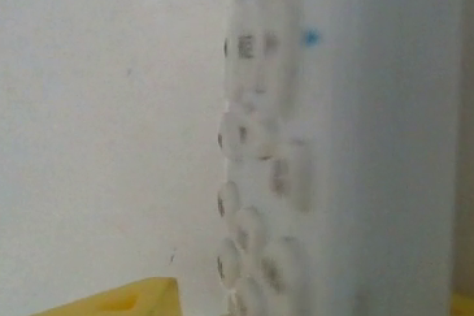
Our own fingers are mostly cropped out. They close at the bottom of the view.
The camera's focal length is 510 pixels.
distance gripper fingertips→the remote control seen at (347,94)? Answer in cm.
5.6 cm
